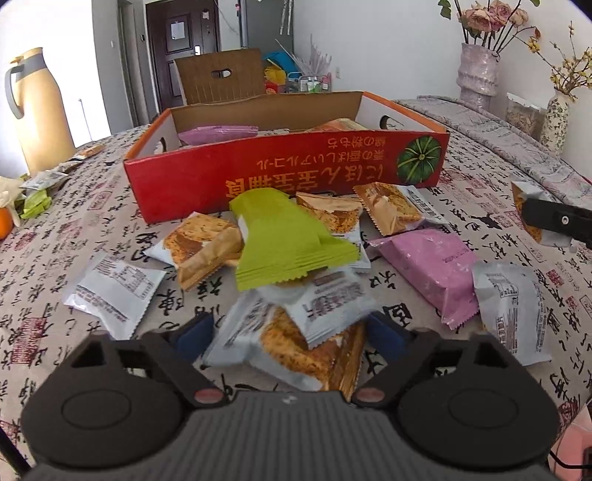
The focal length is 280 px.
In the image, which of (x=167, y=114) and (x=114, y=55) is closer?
(x=167, y=114)

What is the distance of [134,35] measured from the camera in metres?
2.453

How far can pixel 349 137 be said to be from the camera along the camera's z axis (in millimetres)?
227

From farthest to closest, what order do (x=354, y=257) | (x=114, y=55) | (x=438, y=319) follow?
(x=114, y=55), (x=438, y=319), (x=354, y=257)

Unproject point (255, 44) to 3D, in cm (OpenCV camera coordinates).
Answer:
(-37.6, -215.7, 234.3)

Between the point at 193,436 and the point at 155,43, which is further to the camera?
the point at 155,43

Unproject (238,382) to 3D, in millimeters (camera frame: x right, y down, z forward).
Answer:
(-28, 71, 133)

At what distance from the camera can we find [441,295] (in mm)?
151

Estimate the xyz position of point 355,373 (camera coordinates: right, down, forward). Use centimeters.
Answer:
(3.1, 6.1, 12.2)

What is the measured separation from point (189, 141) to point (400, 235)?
211 millimetres

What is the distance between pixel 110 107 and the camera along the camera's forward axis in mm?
2083

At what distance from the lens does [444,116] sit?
548 millimetres

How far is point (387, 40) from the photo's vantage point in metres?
1.052

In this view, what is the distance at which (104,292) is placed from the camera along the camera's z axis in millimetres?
159

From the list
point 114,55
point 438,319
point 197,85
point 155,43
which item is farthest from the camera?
point 155,43

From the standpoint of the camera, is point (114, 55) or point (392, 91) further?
point (114, 55)

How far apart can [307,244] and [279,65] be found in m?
2.757

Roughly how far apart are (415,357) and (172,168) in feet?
0.717

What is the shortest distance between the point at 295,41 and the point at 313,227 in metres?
3.118

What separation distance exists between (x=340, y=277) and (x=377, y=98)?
35.6cm

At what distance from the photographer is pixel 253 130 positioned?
0.826 feet

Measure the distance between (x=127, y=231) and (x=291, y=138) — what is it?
179 millimetres

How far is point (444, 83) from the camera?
0.829 m
